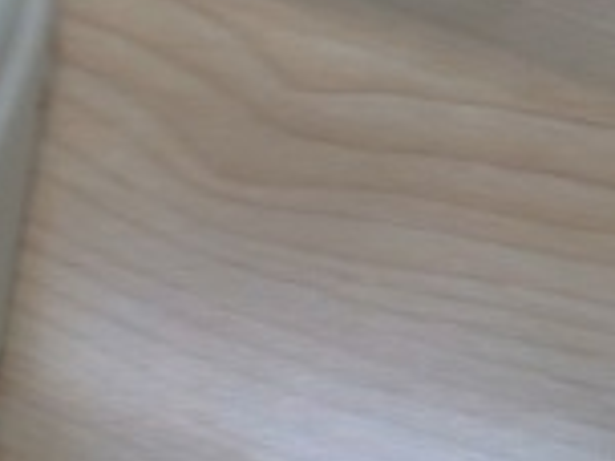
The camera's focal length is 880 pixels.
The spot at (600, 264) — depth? 0.160 m
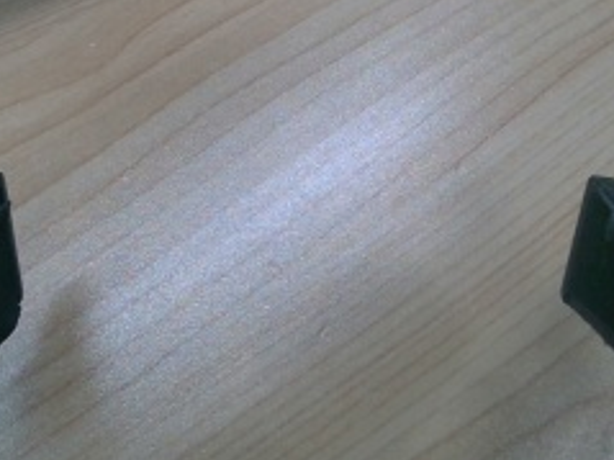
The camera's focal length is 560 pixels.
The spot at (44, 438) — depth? 0.098 m
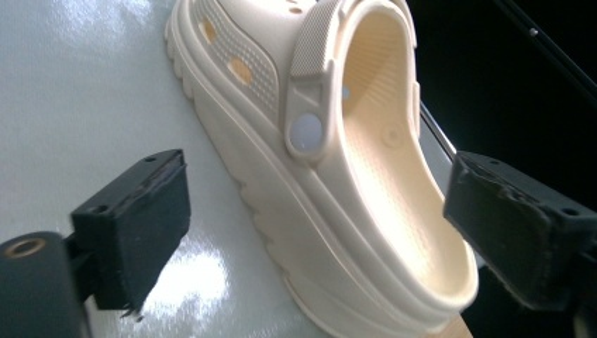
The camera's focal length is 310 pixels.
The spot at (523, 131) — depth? 0.820 m
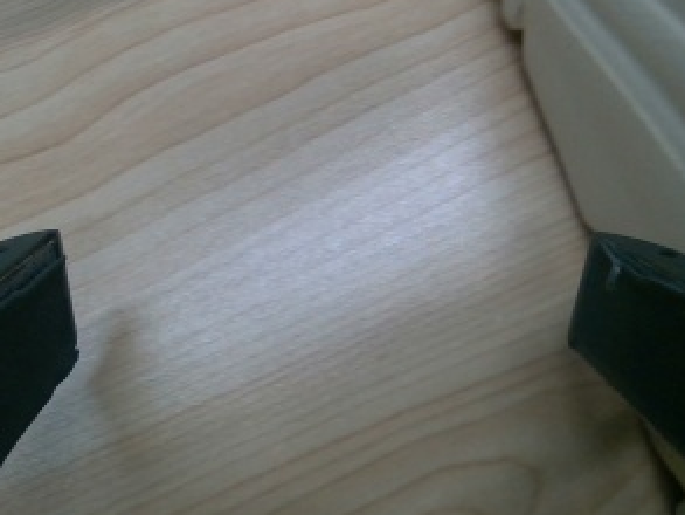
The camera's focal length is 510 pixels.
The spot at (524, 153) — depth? 0.127 m
